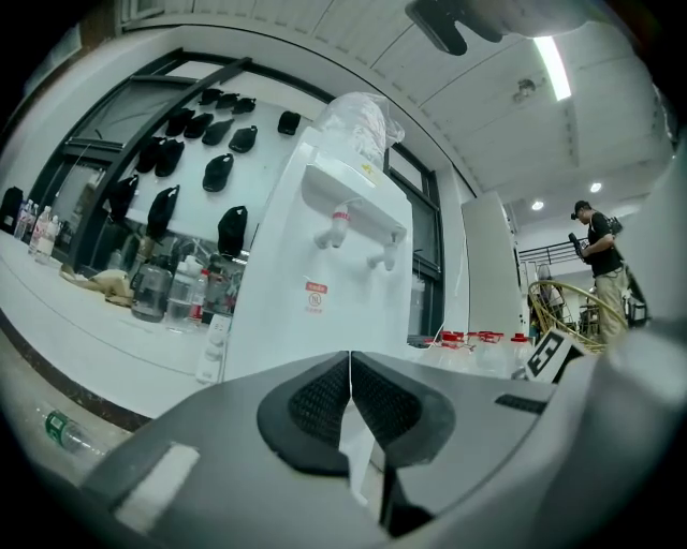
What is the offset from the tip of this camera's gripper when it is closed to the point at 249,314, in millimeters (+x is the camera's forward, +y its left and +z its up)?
(34, 104, 11)

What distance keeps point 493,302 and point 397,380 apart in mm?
1551

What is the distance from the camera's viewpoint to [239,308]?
0.14m

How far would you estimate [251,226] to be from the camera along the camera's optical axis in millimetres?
760

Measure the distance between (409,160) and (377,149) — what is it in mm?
1916

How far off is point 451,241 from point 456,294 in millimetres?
571

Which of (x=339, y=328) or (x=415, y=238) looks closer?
(x=339, y=328)

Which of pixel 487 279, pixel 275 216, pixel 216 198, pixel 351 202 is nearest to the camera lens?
pixel 275 216

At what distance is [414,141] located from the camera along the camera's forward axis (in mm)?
1560

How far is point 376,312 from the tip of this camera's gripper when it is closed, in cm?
18.4

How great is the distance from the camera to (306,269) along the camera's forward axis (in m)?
0.22

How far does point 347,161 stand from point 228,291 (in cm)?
84.7

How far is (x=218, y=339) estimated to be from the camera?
1.116 ft

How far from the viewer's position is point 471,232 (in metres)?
1.35

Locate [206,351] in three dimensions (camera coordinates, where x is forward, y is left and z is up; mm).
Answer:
(302, 345, -195)

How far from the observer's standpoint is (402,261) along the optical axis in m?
0.33

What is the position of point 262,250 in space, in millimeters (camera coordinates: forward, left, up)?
(160, 89, 23)

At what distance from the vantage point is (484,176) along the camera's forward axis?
6.452 ft

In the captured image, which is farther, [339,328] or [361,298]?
[361,298]

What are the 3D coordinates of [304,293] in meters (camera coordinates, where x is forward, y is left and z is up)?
(0.213, 0.057, -0.028)

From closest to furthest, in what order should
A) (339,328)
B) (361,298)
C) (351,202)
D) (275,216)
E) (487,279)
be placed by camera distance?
1. (275,216)
2. (351,202)
3. (339,328)
4. (361,298)
5. (487,279)

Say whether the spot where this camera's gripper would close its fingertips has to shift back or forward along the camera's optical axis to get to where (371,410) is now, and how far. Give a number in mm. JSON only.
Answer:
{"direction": "back", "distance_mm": 28}

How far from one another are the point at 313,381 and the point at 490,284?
162.0 centimetres

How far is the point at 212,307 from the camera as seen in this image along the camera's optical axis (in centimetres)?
69.1

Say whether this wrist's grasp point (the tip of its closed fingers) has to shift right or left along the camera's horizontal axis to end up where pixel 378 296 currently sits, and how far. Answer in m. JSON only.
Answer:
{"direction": "right", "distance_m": 0.051}

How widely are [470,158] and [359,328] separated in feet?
9.80

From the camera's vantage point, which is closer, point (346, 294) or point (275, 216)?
point (275, 216)
